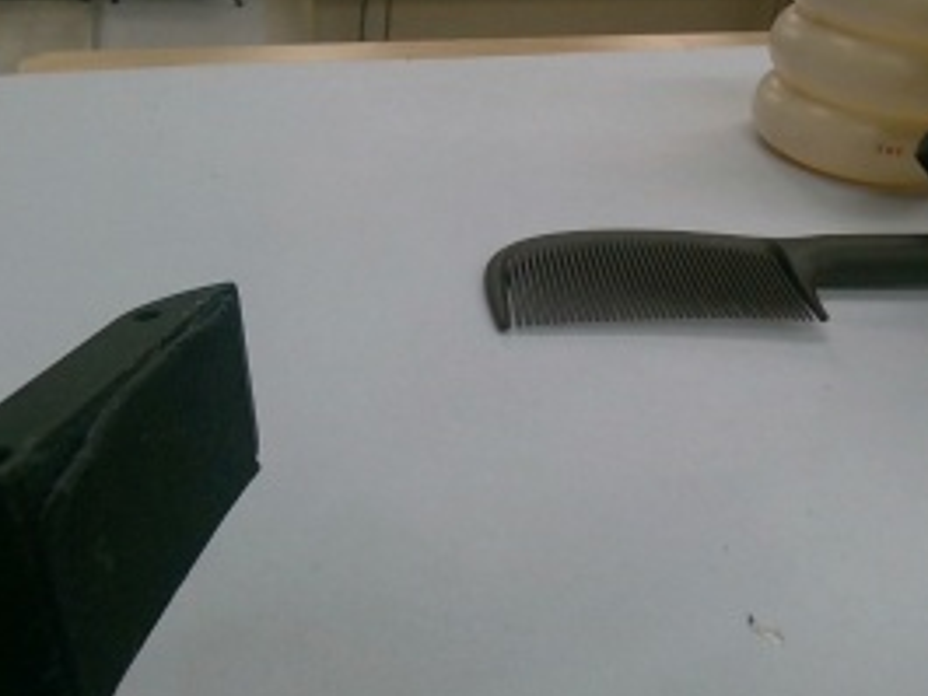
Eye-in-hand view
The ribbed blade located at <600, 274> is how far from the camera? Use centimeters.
Estimated at 26.3 centimeters.
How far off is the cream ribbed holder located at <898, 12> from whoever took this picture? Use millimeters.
Depth: 313 millimeters.
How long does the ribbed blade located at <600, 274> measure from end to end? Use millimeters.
I make the ribbed blade located at <600, 274> about 107 millimeters.
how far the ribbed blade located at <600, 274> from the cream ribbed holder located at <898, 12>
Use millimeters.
It's about 175 millimeters.
